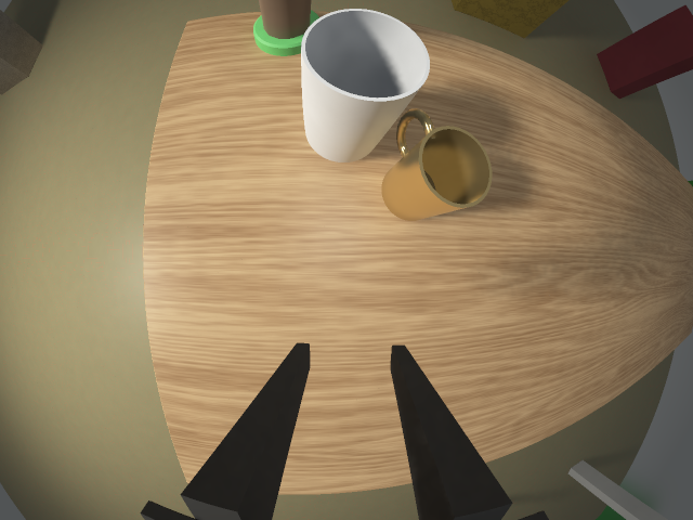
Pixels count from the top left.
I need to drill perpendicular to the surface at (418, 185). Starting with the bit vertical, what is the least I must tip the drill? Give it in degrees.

90 deg

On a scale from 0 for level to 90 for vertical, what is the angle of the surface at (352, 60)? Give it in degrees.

89 deg

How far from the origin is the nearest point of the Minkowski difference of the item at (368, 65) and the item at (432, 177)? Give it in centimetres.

0.7 cm

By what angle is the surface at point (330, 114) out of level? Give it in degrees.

90 deg

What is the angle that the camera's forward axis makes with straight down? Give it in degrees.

8 deg

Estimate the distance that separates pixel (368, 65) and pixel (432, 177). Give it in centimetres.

14.6 cm

